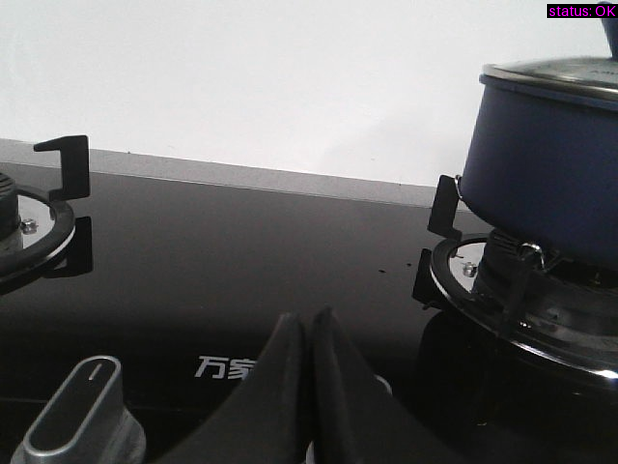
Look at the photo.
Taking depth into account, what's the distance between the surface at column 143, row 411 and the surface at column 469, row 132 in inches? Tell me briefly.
Around 19.1 inches.
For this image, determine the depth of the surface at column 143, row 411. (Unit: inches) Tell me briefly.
About 8.2 inches.
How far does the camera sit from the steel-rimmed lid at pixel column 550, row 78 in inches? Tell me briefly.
Roughly 9.8 inches from the viewpoint.
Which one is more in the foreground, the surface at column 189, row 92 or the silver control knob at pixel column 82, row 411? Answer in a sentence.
The closer one is the silver control knob at pixel column 82, row 411.
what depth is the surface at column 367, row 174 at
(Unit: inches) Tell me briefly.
Somewhere near 22.9 inches.
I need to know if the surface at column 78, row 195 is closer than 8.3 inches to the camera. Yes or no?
No.
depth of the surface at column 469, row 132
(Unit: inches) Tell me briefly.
22.5 inches.
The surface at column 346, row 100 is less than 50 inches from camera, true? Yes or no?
Yes.
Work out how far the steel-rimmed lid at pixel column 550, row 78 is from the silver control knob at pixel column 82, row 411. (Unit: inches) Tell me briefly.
approx 10.1 inches
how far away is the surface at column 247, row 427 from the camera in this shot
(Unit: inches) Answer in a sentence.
Its depth is about 2.6 inches.
